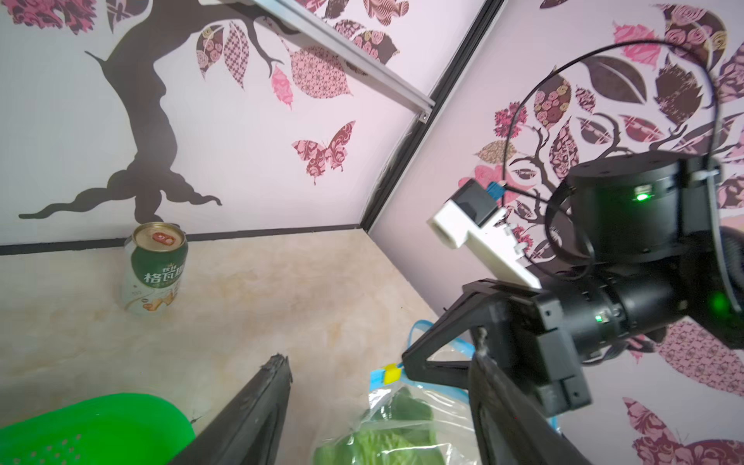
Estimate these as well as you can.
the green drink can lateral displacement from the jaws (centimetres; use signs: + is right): -27.3
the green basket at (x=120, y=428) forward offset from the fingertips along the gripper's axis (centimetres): 6.4
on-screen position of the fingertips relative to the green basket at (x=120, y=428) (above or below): above
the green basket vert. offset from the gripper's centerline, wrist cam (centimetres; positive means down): 15.7
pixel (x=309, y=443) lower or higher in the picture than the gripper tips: lower
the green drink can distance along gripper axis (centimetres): 21.9
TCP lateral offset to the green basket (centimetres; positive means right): -21.5
